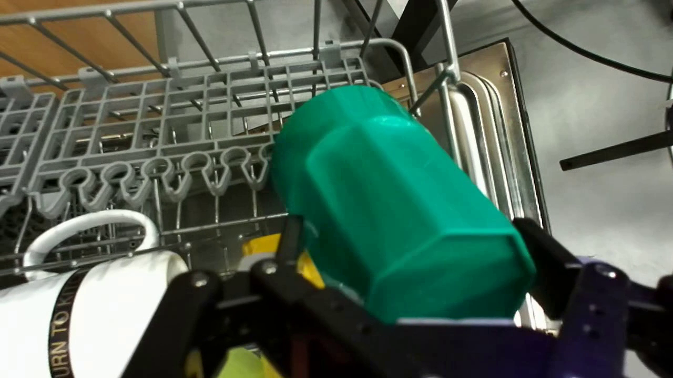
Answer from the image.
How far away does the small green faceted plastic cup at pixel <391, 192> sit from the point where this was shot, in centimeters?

Approximately 13.9 centimeters.

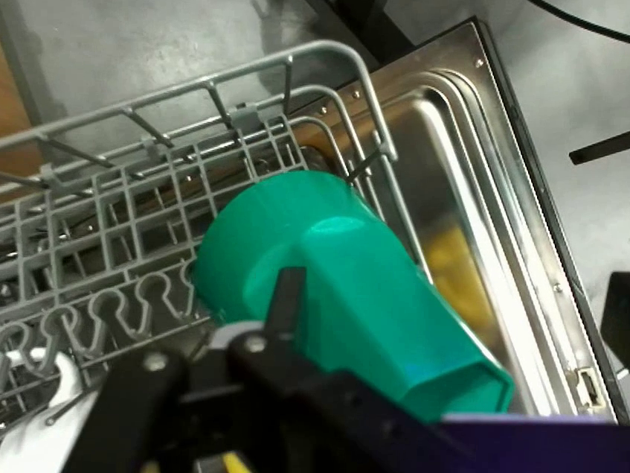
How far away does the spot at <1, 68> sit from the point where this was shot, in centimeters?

Approximately 80.5 centimeters.

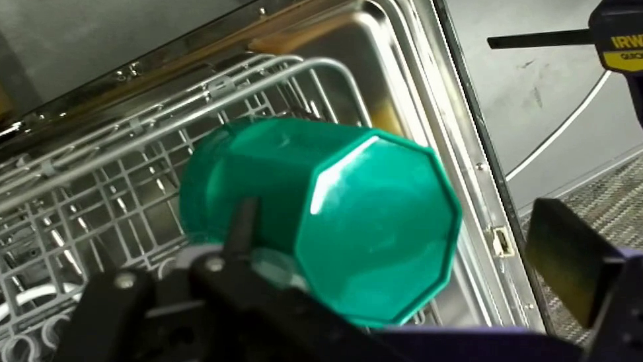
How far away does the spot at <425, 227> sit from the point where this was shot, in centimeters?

Approximately 16.1 centimeters.

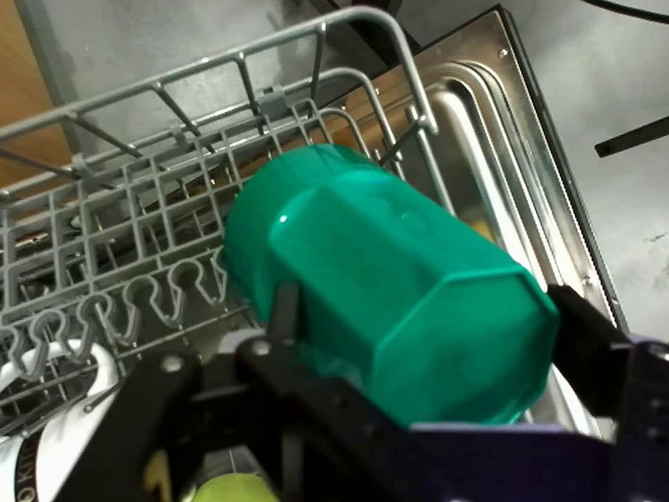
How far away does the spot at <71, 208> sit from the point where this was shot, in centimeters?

Approximately 23.5 centimeters.

